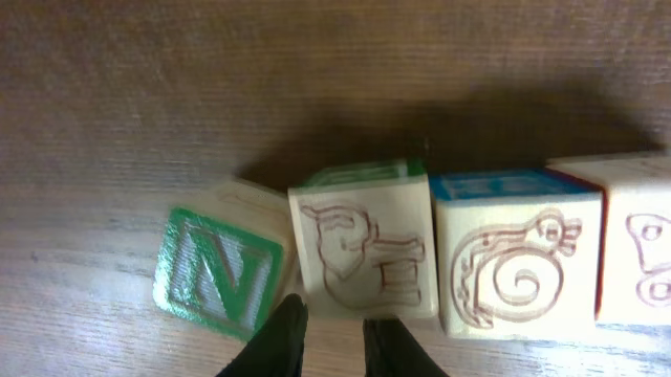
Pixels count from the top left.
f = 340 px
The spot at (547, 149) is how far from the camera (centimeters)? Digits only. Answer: 9.1
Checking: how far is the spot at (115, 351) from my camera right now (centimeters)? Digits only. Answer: 13.3
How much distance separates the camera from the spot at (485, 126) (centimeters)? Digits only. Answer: 9.3
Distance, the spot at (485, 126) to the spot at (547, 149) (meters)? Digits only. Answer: 0.018
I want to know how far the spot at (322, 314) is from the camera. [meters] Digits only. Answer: 0.077
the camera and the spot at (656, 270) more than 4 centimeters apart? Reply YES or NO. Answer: YES
